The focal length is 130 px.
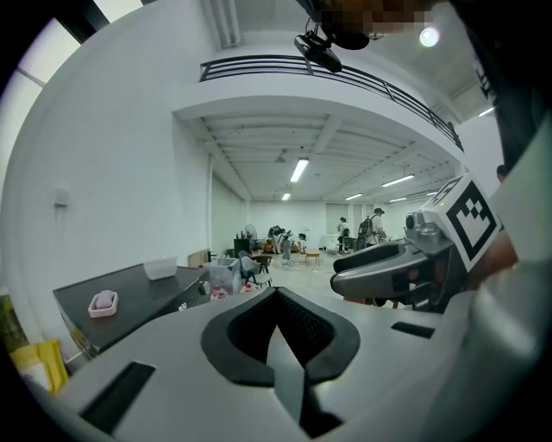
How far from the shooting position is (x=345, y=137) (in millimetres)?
1744

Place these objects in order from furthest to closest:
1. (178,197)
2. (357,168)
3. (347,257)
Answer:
(357,168), (178,197), (347,257)

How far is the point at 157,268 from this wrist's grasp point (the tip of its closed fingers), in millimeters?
583

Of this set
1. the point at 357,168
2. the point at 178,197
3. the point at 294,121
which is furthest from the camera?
the point at 357,168

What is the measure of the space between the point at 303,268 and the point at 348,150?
3.13 meters

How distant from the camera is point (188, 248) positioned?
4.642 ft

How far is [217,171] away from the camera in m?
2.56

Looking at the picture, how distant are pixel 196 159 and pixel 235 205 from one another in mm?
2325

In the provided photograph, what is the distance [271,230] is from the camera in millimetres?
4173

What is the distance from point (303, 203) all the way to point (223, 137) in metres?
3.10

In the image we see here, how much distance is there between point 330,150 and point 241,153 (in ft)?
5.72

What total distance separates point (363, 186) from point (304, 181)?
1980 mm

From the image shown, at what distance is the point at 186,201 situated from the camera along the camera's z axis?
1.41 m

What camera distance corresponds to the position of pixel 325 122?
1.47 metres

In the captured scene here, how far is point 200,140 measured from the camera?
1.56m

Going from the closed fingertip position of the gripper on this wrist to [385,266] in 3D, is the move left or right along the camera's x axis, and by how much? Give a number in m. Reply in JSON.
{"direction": "right", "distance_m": 0.095}

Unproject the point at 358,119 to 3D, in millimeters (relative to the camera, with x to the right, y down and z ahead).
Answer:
(1038, -1268, 1172)

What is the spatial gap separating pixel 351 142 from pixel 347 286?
258.0 centimetres

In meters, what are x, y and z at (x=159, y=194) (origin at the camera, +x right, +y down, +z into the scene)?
(-1.060, -0.255, 0.946)

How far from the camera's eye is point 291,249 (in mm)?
4162

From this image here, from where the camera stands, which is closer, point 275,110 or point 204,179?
point 275,110

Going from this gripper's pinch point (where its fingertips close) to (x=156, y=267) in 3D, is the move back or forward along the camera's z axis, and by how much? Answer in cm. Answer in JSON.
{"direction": "forward", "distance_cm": 29.1}

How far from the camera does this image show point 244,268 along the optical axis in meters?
2.03

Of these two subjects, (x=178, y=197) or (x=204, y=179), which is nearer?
(x=178, y=197)

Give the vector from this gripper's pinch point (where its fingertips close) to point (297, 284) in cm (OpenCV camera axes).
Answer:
(51.8, 132.0, 255.2)

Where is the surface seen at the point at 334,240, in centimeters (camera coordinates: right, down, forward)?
(197.2, 59.8, 399.5)

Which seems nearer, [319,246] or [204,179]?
[204,179]
